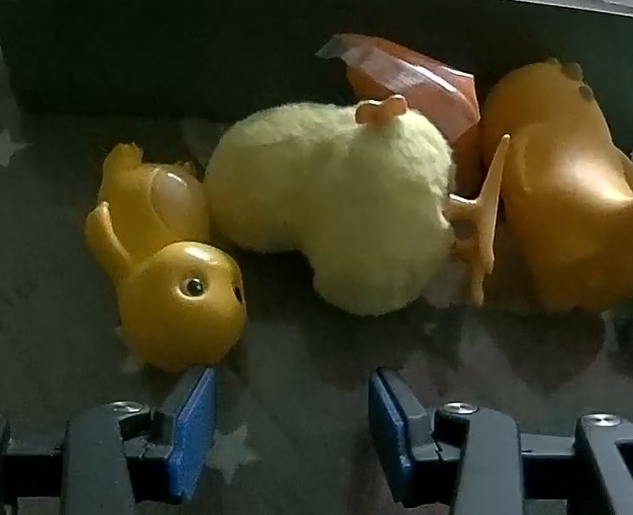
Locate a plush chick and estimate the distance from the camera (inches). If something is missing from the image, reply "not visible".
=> (x=334, y=212), 6.9 inches
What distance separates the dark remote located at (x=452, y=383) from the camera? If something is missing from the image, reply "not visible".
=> not visible
